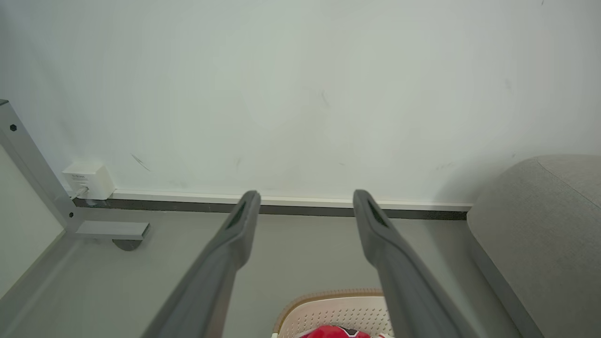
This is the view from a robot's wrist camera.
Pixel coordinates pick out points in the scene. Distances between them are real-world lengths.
**Between point x=466, y=107 and point x=101, y=125, how far is it? Roughly is fine.**
0.90 metres

**If you measured from the camera, would point x=144, y=48 or point x=101, y=125 be closer?**
point x=144, y=48

**How far away from the viewer does point x=486, y=257 sit? Roughly is fine.**
0.54 metres

**How far is point x=481, y=106 from where the picture was taken? Roughly is fine.**
0.54 metres

**is the camera less than 1 metre away from point x=466, y=107
(Y/N)**
Y

**Work out how far point x=124, y=125 is from the camera's viewpoint. Roughly is fine.**
0.55 metres

**How far apart are point x=486, y=257 and point x=481, y=106 in real space, point to point? Roughly is fine.**
0.37 metres

